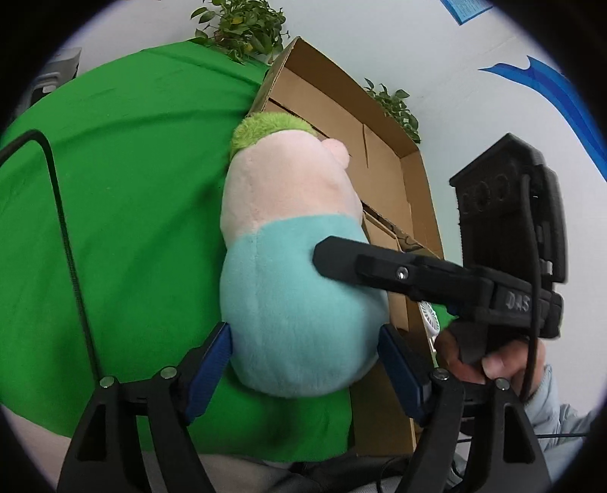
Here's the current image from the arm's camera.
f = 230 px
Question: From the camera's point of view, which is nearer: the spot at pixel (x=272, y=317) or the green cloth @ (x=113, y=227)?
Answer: The spot at pixel (x=272, y=317).

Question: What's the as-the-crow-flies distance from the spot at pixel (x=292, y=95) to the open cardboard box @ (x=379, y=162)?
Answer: 0.265 metres.

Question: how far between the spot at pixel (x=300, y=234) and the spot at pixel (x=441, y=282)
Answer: 0.068 metres.

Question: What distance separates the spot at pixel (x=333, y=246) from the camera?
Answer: 0.103 metres.

